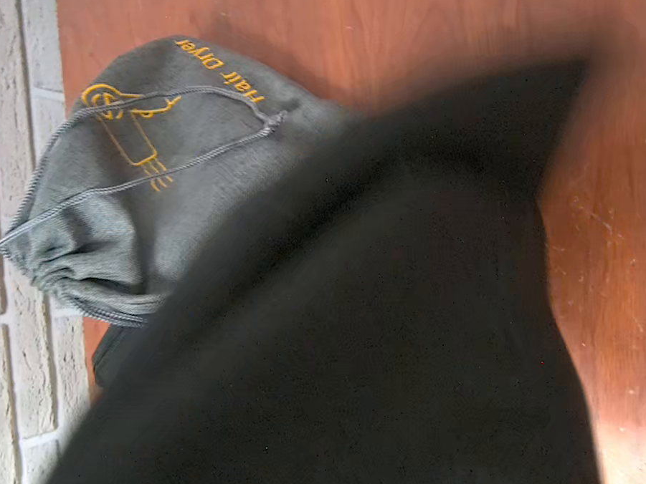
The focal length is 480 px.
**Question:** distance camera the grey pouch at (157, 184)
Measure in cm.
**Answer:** 32.0

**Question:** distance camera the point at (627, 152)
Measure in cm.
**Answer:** 22.1

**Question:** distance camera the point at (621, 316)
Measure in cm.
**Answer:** 22.0

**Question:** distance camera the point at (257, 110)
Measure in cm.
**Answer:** 33.1

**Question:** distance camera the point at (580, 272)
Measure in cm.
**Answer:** 23.2

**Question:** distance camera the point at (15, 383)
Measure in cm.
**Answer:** 62.0

